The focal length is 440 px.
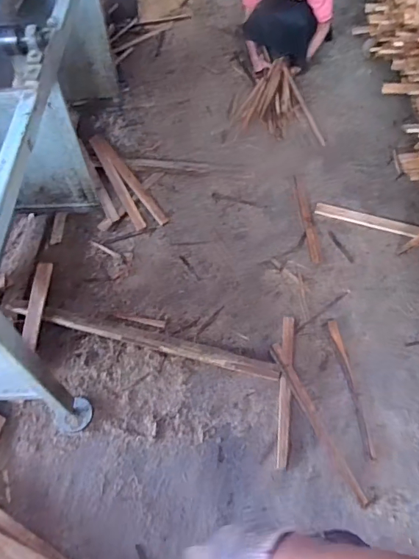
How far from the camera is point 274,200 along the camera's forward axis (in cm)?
196.2

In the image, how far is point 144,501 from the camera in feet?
4.332

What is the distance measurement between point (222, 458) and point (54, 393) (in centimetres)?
56.2

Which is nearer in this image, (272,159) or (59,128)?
(59,128)

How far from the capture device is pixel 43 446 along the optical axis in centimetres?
141.1

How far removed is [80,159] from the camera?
61.39 inches

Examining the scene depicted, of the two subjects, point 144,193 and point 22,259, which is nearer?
point 22,259

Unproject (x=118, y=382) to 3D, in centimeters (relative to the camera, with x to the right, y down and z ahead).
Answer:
(-31.5, 35.8, 151.0)

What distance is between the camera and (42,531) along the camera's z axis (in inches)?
50.66

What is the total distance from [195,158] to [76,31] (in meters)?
0.736

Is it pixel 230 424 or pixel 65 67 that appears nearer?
pixel 230 424

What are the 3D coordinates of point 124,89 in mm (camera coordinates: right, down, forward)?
(-457, -1022, 2341)

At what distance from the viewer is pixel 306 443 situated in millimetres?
1410

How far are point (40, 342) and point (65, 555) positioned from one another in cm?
67.7

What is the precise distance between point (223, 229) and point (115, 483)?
1064 mm

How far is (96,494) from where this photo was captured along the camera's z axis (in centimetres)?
134.4

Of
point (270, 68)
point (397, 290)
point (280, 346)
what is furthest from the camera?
point (270, 68)

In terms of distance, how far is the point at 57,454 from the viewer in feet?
4.577

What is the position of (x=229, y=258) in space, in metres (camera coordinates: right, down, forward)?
(0.083, -0.086, 1.790)

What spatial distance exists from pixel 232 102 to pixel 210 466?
5.894ft

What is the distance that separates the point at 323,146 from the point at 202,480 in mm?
1606

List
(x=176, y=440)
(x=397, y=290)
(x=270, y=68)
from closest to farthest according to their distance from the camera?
(x=176, y=440) → (x=397, y=290) → (x=270, y=68)

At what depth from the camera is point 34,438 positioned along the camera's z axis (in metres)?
1.425
